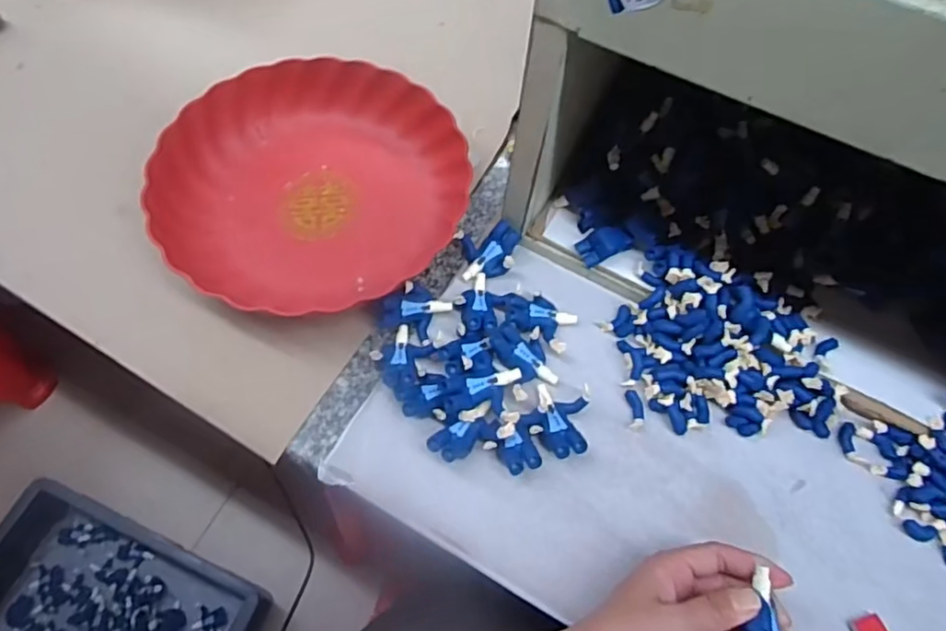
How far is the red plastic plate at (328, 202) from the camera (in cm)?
49.1
